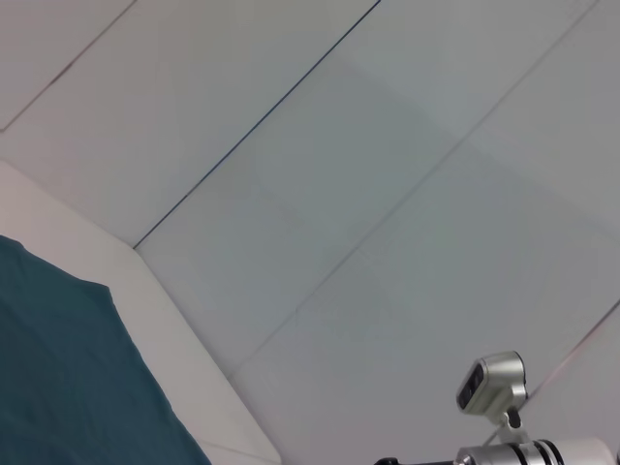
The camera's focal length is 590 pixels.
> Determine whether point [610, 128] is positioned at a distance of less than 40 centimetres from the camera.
No.
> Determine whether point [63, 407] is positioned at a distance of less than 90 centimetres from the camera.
Yes.
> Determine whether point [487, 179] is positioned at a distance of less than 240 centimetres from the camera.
Yes.
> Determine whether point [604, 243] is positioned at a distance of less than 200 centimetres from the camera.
Yes.
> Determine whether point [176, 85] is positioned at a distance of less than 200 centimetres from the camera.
Yes.
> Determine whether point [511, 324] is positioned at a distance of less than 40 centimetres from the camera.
No.
